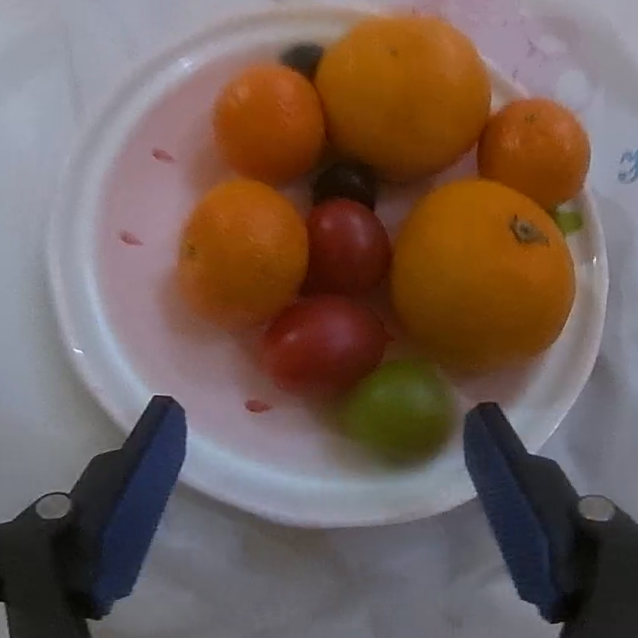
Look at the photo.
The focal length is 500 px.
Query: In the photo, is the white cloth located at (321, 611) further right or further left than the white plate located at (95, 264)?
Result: right
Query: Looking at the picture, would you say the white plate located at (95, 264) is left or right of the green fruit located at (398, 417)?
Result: left
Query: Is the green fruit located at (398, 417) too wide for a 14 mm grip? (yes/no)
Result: yes
